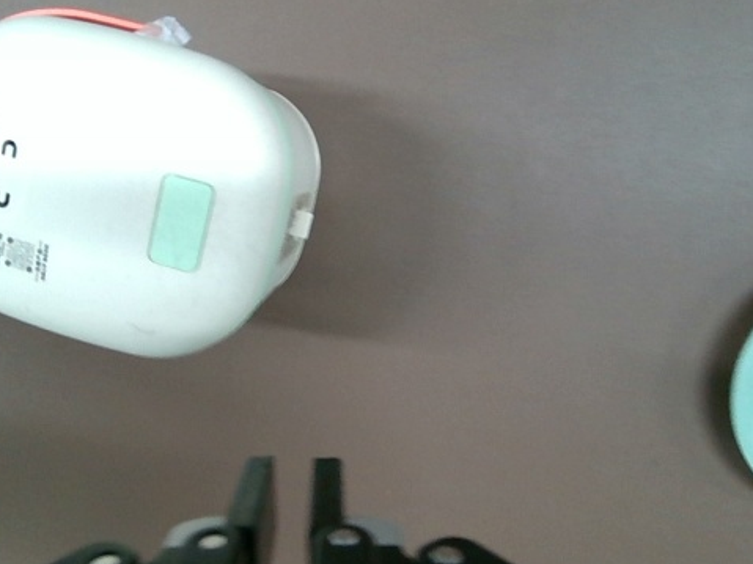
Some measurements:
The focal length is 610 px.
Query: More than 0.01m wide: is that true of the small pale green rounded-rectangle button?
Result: Yes.
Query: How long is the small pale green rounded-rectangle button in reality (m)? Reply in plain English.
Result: Probably 0.04m.
